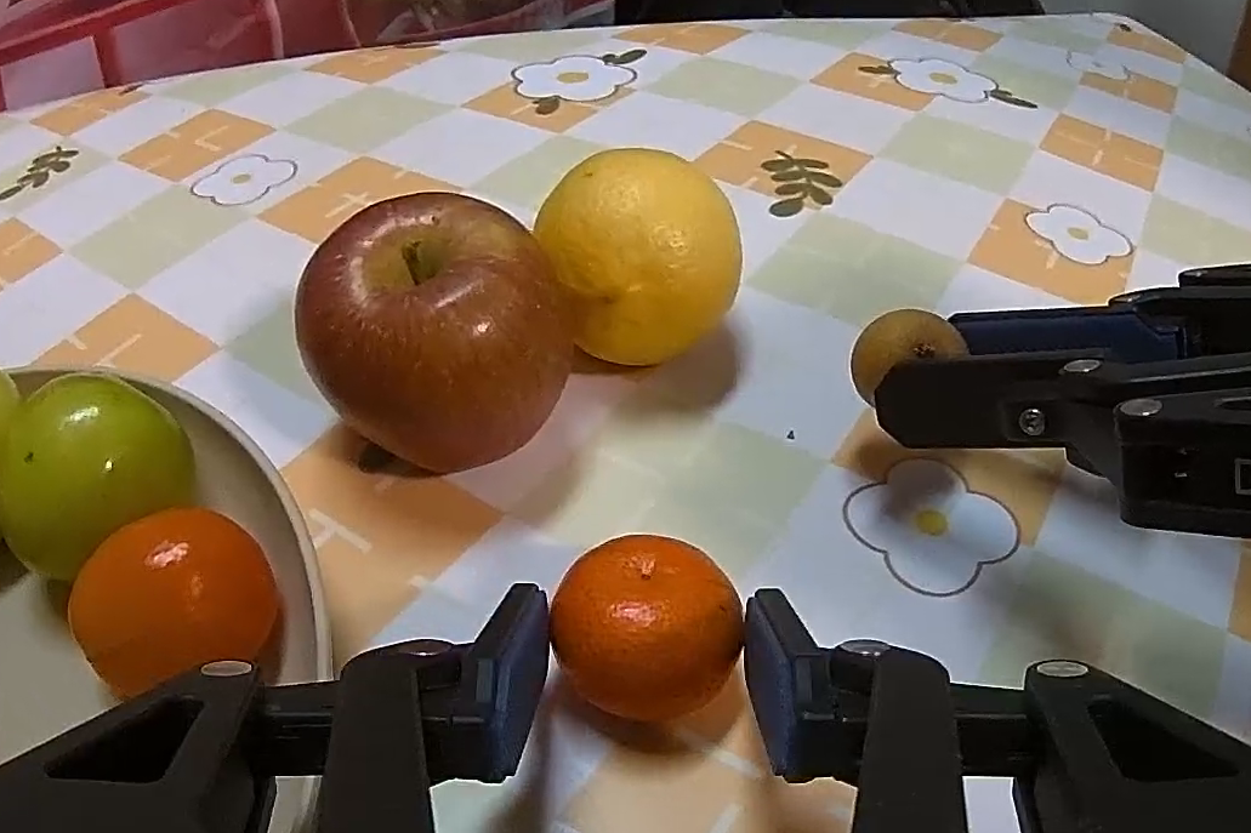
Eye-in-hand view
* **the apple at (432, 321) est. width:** 2 inches
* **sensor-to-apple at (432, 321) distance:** 7 inches
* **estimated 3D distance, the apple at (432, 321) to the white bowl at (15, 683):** 5 inches
